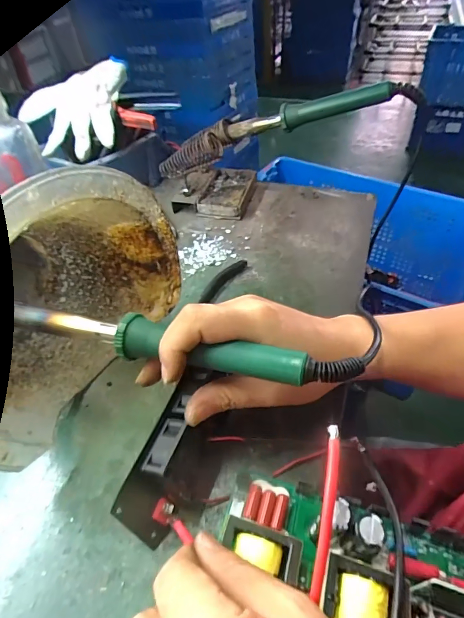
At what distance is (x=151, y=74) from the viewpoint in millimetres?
1439

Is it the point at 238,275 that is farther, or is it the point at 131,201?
the point at 238,275

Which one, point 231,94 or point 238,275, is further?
point 231,94

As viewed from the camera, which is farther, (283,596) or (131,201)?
(131,201)

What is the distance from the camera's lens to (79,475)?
28.8 cm

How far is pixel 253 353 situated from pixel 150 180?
0.471 meters

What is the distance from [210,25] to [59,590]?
168.4cm

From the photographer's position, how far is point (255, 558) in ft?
0.686

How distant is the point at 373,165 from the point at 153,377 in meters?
2.667

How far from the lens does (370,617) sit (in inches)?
7.64

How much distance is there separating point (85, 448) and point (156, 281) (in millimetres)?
159

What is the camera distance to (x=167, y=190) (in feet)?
2.030

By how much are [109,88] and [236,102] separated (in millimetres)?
1177

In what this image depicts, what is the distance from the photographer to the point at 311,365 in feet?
0.726

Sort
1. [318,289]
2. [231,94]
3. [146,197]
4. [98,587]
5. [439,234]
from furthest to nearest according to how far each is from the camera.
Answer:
[231,94], [439,234], [318,289], [146,197], [98,587]

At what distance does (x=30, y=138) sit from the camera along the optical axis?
0.448 metres

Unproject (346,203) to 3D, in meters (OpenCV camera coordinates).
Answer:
(0.167, -0.154, 0.547)

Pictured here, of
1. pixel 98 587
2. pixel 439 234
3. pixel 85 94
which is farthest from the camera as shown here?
pixel 439 234

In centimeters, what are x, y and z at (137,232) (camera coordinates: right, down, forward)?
(-8.1, -6.6, 32.1)

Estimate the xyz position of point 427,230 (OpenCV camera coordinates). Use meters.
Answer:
(0.506, -0.202, 0.968)

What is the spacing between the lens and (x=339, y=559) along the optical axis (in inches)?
8.49

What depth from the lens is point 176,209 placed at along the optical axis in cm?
55.7

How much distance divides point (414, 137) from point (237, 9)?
1551 millimetres
